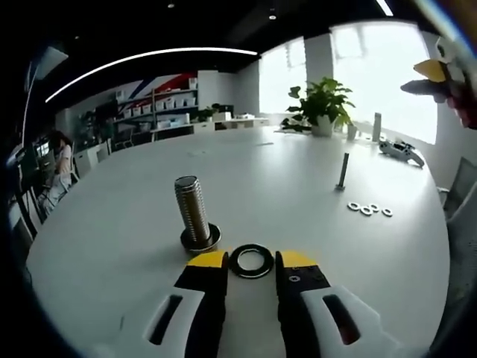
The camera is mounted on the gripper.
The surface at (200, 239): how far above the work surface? 1.7 centimetres.
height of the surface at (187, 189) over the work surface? 6.2 centimetres.
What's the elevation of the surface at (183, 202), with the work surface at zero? 5.2 centimetres.
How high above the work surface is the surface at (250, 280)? 0.0 centimetres.
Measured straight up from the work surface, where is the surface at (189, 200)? 5.4 centimetres.
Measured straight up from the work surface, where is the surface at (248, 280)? 0.0 centimetres.
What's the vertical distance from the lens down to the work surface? 10.6 centimetres.
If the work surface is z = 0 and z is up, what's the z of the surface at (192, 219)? 3.8 centimetres.
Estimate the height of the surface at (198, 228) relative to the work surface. 2.9 centimetres.
